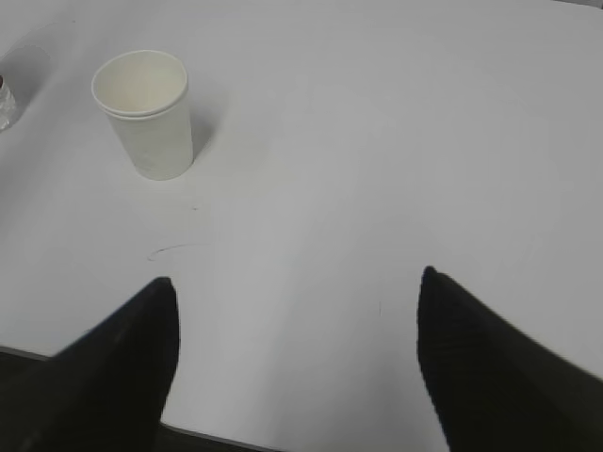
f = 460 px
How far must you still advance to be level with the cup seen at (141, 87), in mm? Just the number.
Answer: 299
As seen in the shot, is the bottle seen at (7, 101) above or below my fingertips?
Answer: above
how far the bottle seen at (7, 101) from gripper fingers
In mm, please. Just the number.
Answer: 444
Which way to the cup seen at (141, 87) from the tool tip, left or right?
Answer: left
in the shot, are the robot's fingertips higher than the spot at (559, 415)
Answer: yes
